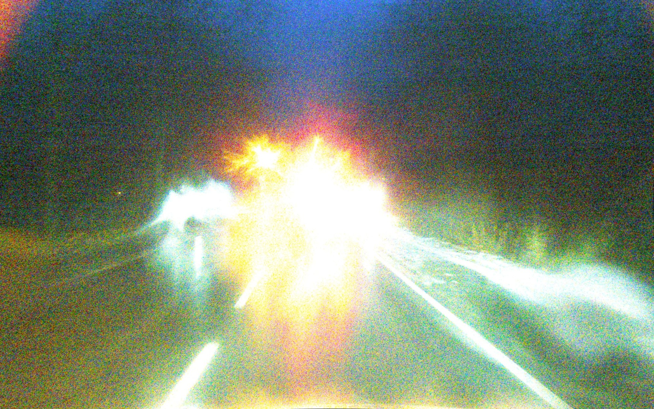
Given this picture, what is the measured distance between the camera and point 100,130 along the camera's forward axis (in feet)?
74.1

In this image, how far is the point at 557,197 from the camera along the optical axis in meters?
11.3

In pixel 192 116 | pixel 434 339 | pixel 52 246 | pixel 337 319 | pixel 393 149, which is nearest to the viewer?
pixel 434 339

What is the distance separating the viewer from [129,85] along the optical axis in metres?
24.1

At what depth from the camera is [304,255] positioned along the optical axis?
1987cm

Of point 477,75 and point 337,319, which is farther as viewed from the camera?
point 477,75

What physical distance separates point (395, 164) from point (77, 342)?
26702mm

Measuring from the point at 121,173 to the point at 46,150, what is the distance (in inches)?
264

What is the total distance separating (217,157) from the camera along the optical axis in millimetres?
30931

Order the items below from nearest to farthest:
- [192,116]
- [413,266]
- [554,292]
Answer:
[554,292] → [413,266] → [192,116]

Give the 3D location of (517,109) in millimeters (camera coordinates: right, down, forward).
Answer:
(6794, -3211, 20165)

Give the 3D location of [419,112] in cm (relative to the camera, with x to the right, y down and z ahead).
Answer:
(370, -358, 2337)

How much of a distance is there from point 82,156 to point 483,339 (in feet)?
52.7

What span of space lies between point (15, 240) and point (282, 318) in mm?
9753

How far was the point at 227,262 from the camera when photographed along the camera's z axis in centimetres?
3113

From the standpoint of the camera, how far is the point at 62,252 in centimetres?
1339

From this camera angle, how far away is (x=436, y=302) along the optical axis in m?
8.43

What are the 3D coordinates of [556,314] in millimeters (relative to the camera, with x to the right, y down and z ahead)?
(3174, 1522, 7782)

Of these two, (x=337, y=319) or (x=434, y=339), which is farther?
(x=337, y=319)

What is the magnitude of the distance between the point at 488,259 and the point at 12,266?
1025cm

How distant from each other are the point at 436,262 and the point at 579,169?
162 inches

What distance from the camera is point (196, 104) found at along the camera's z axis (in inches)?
1361

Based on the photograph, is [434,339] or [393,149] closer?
[434,339]
